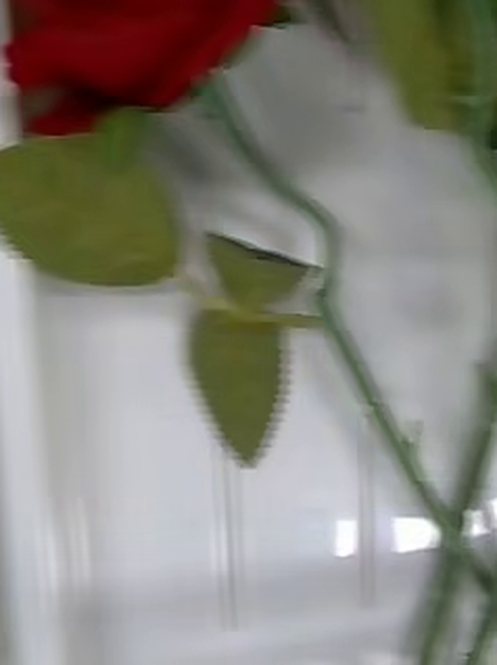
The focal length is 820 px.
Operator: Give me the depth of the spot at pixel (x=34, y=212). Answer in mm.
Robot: 191mm
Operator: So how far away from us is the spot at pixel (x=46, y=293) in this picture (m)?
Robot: 0.263m
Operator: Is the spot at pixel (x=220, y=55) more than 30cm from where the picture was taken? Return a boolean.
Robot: false
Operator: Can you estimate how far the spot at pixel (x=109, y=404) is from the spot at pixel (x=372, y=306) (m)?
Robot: 0.094m
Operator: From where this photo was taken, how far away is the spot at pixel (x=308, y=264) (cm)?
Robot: 27.3cm
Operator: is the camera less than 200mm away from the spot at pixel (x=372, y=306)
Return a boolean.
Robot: false
